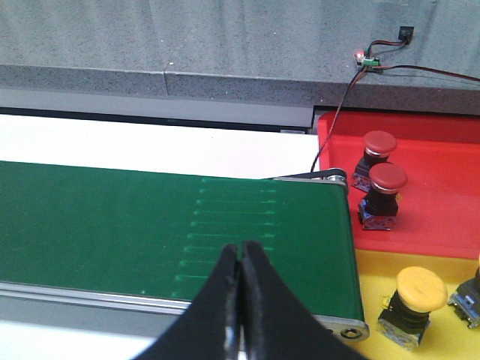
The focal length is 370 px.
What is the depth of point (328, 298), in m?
0.30
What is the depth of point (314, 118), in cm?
57.0
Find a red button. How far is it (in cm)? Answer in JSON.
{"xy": [380, 142], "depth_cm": 43.5}
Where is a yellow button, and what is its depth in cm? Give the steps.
Pixel: (422, 290)
Edge pixels: (414, 266), (429, 311)
Apparent span = sqrt((429 - 414)^2 + (311 - 266)^2) = 47 px
Actual span: about 3.6 cm
Distance = focal length * actual span / apparent span = 370 * 3.6 / 47 = 28.3 cm
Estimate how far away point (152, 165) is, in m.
0.53
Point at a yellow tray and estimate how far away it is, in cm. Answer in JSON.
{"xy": [448, 340], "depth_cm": 33.9}
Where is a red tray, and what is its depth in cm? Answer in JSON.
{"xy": [437, 151], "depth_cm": 53.6}
